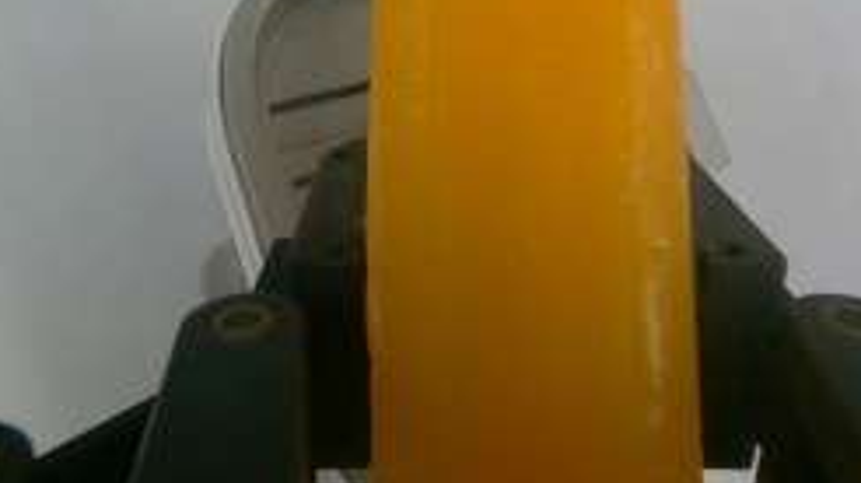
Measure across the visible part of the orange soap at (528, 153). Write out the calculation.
Real size ≈ 3.0 cm
Edge pixels: (372, 158), (683, 149)
Size in pixels = √((683 - 372)² + (158 - 149)²) = 311 px
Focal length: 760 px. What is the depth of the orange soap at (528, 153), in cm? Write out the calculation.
Distance from the camera = focal length × real size / size in pixels = 760 × 3.0 / 311 = 7.3 cm
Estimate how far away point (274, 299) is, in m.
0.077
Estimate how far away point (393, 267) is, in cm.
7.2
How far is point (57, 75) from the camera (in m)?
0.199
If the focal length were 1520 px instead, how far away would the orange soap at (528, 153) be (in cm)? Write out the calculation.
Distance from the camera = focal length × real size / size in pixels = 1520 × 3.0 / 311 = 14.7 cm
